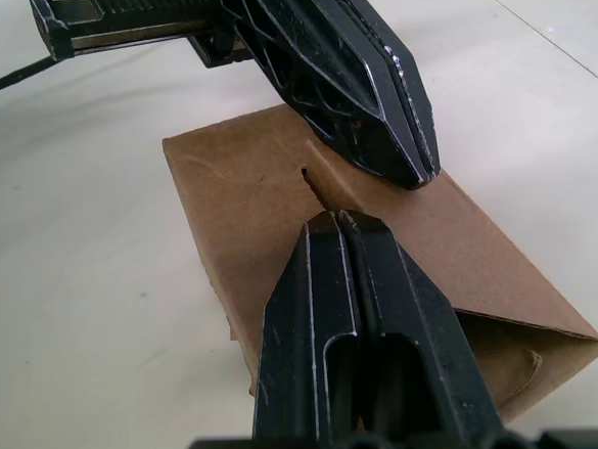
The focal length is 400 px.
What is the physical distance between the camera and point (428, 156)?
0.10m

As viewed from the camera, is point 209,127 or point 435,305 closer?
point 435,305

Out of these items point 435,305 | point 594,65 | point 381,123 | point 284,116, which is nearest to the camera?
point 435,305

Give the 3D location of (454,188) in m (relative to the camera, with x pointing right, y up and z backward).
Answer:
(0.044, 0.010, -0.111)

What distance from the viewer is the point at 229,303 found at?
0.09 metres

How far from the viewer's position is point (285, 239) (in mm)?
103

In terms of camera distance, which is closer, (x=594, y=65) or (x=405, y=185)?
(x=405, y=185)

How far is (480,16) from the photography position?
0.26m

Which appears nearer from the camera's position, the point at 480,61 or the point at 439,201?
the point at 439,201

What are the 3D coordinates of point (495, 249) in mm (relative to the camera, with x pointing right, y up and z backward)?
(49, -6, -99)

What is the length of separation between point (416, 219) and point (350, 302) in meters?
0.05

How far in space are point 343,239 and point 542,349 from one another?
0.05 metres

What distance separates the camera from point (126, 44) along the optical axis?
10.7 centimetres

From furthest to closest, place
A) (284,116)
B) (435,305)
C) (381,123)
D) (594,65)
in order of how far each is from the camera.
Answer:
1. (594,65)
2. (284,116)
3. (381,123)
4. (435,305)

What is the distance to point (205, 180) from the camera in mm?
115

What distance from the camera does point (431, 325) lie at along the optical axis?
0.06 metres

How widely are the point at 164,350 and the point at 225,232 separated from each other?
0.07 metres

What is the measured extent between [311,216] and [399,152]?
0.03m

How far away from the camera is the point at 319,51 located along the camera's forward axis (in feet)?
0.30

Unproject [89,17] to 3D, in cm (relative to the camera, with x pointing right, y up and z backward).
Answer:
(-5.2, 5.1, -9.7)

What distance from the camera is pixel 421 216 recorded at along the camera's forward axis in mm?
105

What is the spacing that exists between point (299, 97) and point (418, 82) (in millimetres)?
30

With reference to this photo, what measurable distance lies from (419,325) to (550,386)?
0.04 metres
